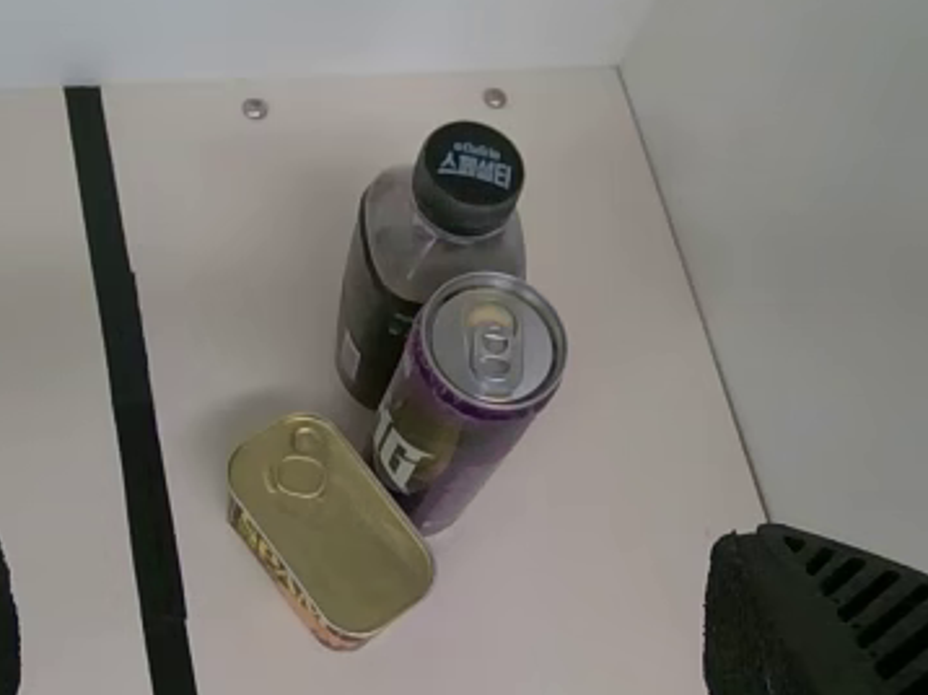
Q1. Determine the physical width of the can at (480, 364). Give it in cm. Digits only.
A1. 5.1

Q2. What is the longest measurement of the gold tin at (314, 517)? Give it in cm. Digits only.
A2. 9.9

Q3. The gold tin at (314, 517) width? Give it in cm. Digits only.
A3. 6.0

